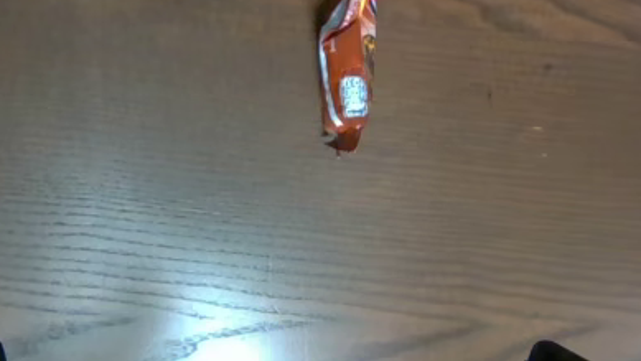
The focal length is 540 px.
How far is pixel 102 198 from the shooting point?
28.1 cm

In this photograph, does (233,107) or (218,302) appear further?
(218,302)

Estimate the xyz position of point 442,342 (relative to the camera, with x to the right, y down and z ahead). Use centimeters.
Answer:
(7.7, 10.3, 35.2)

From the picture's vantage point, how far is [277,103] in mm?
292

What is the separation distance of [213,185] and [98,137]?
6.7cm

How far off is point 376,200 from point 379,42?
0.09 metres

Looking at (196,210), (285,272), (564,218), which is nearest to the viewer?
(196,210)

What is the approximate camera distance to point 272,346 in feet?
1.07

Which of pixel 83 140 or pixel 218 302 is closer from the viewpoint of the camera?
pixel 83 140

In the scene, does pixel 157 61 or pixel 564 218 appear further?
pixel 564 218

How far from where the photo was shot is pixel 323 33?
0.861 ft

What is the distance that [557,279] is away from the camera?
1.186ft

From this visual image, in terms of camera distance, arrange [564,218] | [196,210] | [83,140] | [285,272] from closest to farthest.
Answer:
[83,140] < [196,210] < [285,272] < [564,218]

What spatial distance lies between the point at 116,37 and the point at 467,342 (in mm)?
282

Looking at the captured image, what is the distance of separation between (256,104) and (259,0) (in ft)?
0.18

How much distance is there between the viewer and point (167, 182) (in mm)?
287

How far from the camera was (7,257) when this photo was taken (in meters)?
0.28

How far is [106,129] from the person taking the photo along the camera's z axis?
0.27 metres

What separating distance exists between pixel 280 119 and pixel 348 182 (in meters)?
0.05

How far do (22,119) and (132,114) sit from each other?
0.184 ft

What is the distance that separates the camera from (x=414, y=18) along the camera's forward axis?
0.30 metres

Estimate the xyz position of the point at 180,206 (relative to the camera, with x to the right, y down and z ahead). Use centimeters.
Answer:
(-7.8, 1.5, 29.2)

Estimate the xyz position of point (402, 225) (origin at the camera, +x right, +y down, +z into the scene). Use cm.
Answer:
(4.8, 2.7, 32.7)
